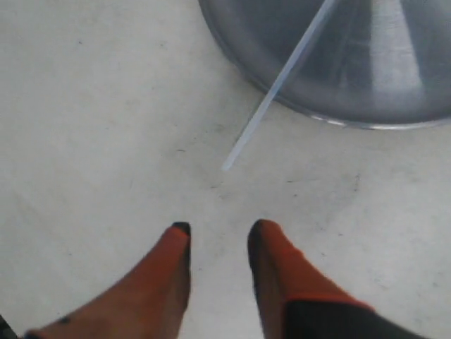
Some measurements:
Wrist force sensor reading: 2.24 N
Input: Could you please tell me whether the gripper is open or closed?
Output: The gripper is open, with a gap between its two fingertips.
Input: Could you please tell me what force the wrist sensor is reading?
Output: The wrist force sensor is reading 2.24 N.
Input: I want to know the distance between the gripper fingertips and the stick seen at (263, 106). I need it in cm.
Output: 15.6 centimetres
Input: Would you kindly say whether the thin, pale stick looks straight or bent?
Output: The thin, pale stick looks straight.
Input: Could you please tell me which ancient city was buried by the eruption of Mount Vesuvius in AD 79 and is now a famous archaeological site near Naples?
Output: The city of Pompeii was buried by the eruption of Mount Vesuvius in AD 79.
Input: From the tips of the fingers, how far forward along the approach axis is the plate seen at (394, 92)? I need it in cm.
Output: 12.7 centimetres
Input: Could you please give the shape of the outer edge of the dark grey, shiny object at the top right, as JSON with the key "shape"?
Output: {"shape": "round"}
